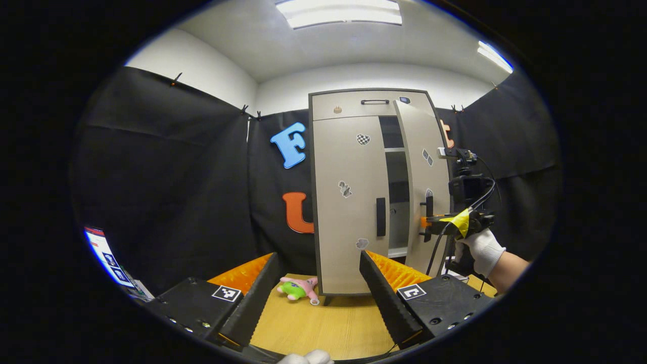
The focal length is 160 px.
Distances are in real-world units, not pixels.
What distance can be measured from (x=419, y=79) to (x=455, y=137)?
1009 mm

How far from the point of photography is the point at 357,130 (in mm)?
541

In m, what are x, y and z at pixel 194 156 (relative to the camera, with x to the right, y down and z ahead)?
(-0.670, -0.165, 0.640)

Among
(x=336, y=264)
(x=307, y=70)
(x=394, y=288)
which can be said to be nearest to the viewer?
(x=394, y=288)

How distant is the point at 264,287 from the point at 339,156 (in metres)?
0.501

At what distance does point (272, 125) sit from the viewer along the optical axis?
1086mm

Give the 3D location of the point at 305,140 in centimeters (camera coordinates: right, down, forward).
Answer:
(-11.3, -32.9, 103.8)

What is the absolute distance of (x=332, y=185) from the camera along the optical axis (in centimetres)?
54.0

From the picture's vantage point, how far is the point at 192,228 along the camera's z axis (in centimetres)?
59.8

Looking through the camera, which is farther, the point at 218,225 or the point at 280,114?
the point at 280,114

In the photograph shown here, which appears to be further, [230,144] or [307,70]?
[307,70]

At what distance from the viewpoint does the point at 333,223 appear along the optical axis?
0.536m

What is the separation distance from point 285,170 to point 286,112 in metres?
0.506

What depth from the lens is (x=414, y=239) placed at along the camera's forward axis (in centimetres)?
37.8

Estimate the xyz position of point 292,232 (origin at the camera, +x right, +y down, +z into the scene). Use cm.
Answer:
(-19.9, 36.0, 101.4)

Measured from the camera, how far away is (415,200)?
15.13 inches

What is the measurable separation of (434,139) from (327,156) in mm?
398

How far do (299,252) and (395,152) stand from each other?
900 millimetres

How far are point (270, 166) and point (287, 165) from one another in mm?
129

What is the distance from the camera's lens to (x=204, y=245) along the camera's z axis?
0.640 meters

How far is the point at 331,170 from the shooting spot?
54.3 cm

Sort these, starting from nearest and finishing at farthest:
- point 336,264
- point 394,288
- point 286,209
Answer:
point 394,288 < point 336,264 < point 286,209
